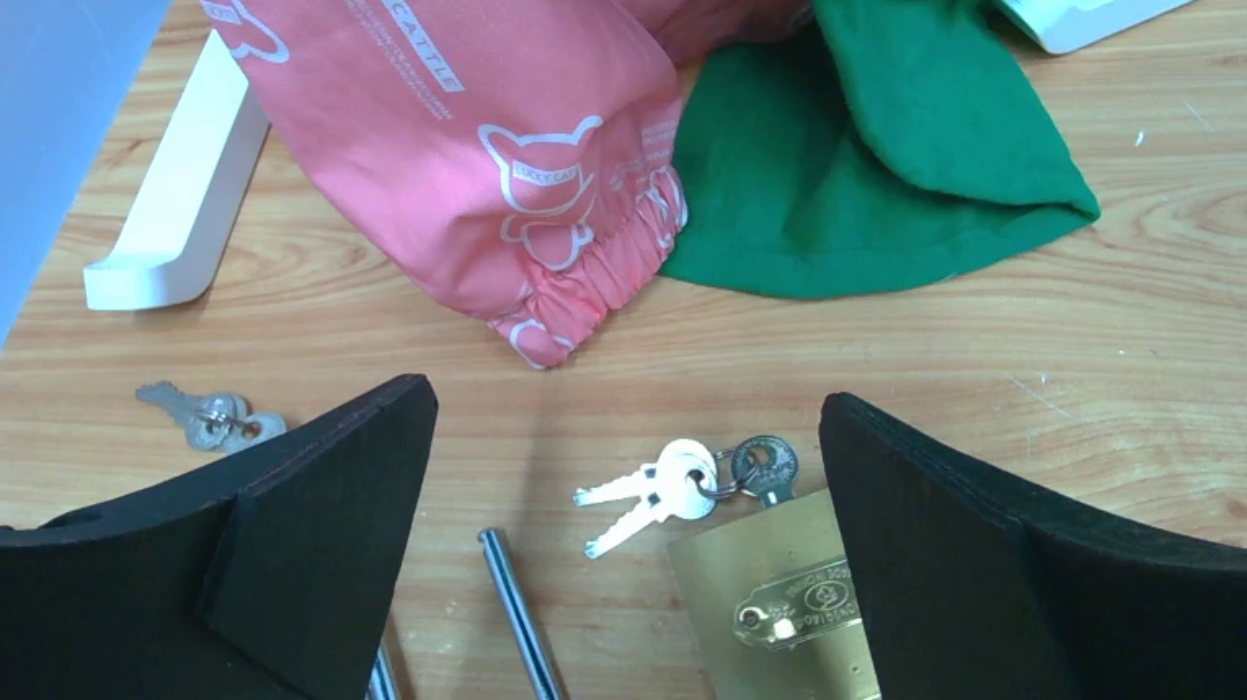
- Determine whether the key at column 767, row 454 is narrower than 4.7 centimetres.
= yes
- Tell me the distance from the viewpoint to the key at column 767, row 454. Use centimetres. Number only.
= 20.6
